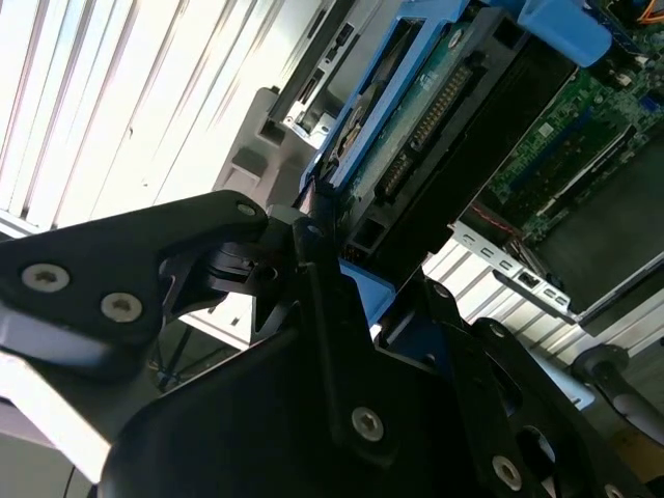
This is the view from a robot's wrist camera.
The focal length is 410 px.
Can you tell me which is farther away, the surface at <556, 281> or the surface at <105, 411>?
The surface at <556, 281>, I'd say.
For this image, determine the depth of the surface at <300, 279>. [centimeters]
Looks like 9.9 centimetres.
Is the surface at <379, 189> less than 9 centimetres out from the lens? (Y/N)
N
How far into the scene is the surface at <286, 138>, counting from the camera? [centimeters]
It's about 47.1 centimetres away.
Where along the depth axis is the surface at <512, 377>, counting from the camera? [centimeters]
About 10.7 centimetres.
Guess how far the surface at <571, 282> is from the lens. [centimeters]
Estimated at 42.2 centimetres.
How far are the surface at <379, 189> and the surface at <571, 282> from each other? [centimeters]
About 38.1 centimetres apart.
